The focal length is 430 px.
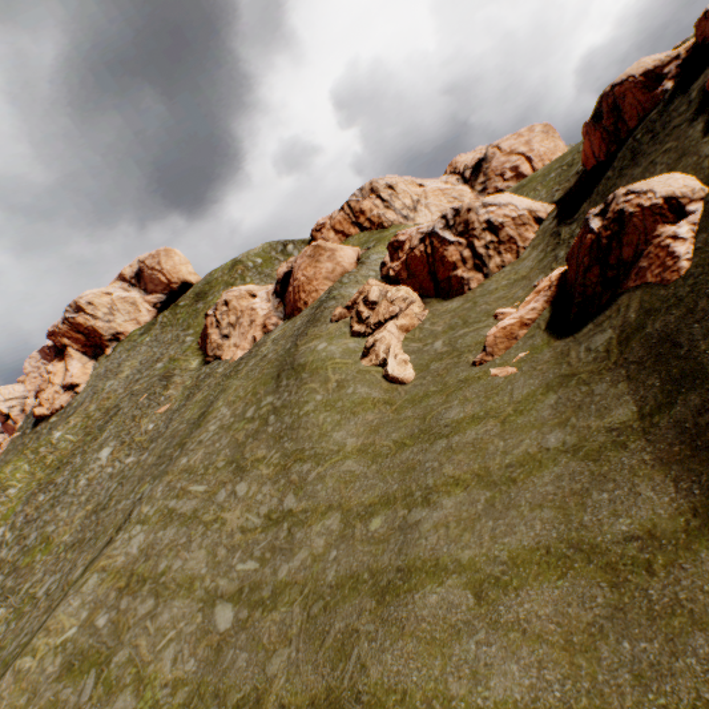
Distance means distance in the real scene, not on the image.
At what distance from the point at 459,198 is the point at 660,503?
179 ft

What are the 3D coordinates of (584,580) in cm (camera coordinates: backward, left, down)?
(-824, -465, 455)

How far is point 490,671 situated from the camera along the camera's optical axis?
8056 millimetres

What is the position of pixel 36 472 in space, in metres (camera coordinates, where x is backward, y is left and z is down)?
(-48.44, 34.37, 12.86)

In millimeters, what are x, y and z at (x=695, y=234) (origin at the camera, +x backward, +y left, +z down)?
(-11931, -10024, -3526)

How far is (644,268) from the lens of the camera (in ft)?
43.2

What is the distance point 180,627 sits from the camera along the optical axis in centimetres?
1640

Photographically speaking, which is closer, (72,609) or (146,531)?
(72,609)

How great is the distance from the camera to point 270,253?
69916mm

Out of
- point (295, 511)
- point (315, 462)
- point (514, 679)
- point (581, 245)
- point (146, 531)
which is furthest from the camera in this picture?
point (146, 531)

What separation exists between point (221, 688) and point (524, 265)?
24.7 meters

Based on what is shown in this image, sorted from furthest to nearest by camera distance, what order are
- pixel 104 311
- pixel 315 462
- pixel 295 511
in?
1. pixel 104 311
2. pixel 315 462
3. pixel 295 511

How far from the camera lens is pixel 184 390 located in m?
45.4

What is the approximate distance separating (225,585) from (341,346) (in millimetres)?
14818

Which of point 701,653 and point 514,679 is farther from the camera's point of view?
point 514,679

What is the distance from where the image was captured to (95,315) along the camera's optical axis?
248ft

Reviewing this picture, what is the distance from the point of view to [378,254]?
43.5 metres

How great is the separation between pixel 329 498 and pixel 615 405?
37.0 feet

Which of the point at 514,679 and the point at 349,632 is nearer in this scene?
the point at 514,679

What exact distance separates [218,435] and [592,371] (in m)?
22.8

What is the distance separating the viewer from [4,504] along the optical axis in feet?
148

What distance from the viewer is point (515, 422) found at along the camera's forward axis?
13.9 metres

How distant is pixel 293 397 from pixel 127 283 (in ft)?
218
